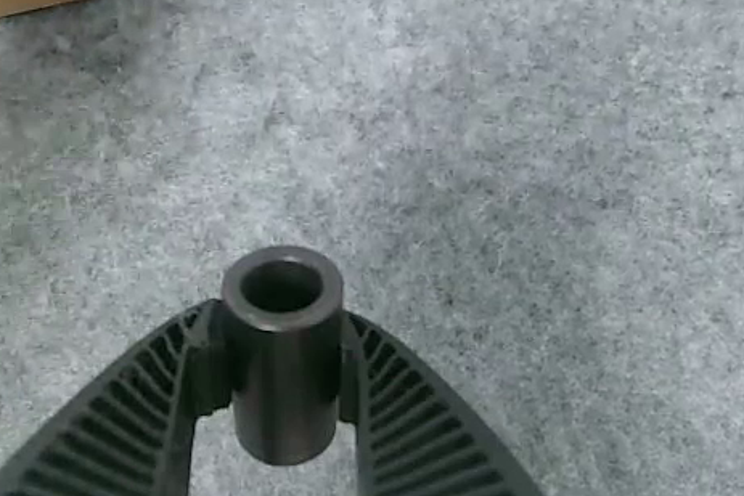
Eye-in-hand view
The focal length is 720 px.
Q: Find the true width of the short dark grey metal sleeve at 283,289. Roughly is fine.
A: 2 cm
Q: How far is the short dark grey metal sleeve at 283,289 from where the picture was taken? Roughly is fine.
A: 13 cm
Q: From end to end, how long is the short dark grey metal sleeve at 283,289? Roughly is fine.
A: 4 cm
